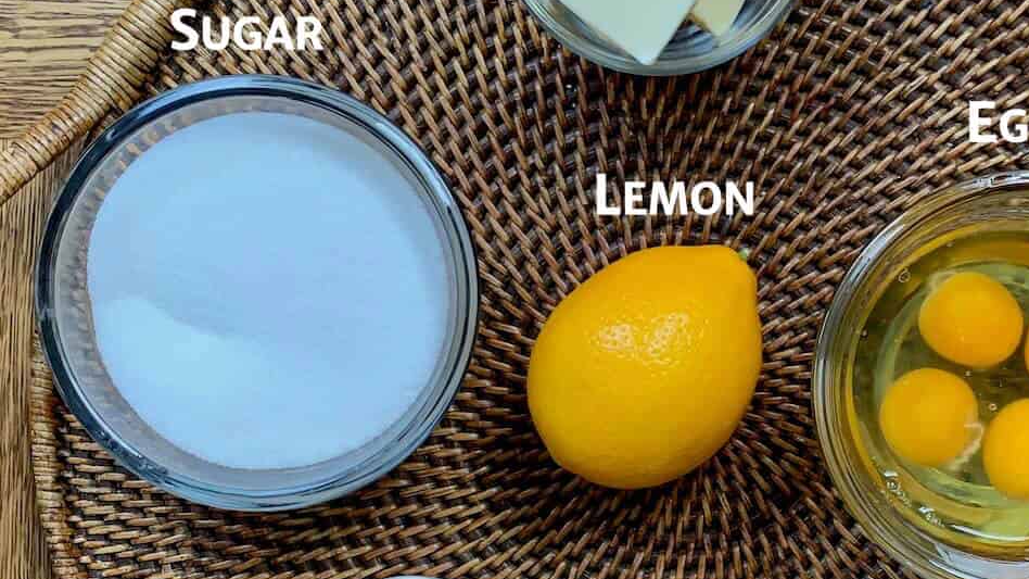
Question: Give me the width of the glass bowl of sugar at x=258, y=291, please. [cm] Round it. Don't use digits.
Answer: fourteen centimetres

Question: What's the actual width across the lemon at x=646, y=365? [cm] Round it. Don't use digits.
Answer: six centimetres

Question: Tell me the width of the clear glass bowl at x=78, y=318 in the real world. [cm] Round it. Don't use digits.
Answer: fourteen centimetres

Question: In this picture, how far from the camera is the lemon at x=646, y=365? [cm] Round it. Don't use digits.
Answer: fifty-six centimetres

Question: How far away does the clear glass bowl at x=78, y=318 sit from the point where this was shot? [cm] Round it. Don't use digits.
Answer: sixty-one centimetres

